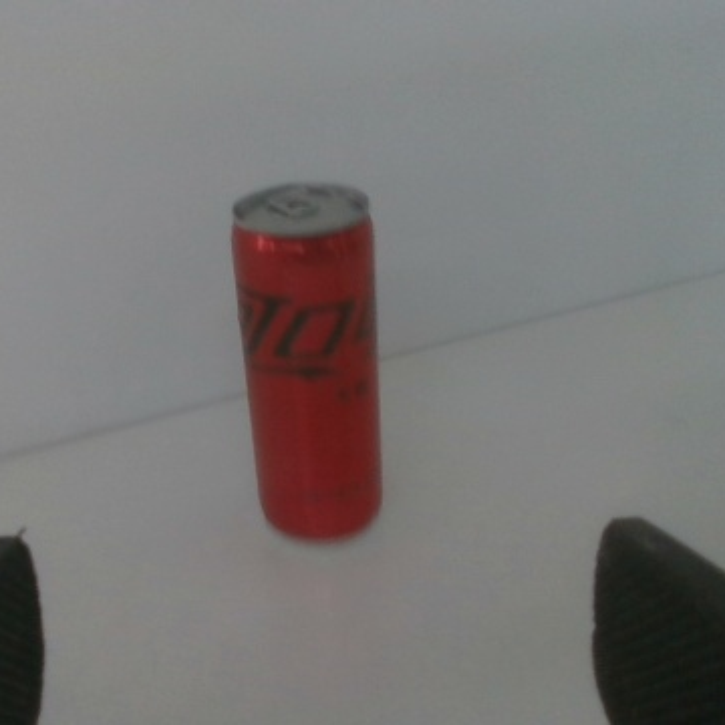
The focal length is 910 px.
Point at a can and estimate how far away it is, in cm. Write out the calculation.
Position in the image: (311, 363)
Edges: (244, 364), (377, 360)
Size in pixels = sqrt((377 - 244)^2 + (364 - 360)^2) = 133 px
Physical size ≈ 5.1 cm
Distance = focal length * physical size / size in pixels = 910 * 5.1 / 133 = 34.9 cm
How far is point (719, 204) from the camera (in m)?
0.598
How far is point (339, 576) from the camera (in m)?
0.385
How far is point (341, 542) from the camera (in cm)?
40.4
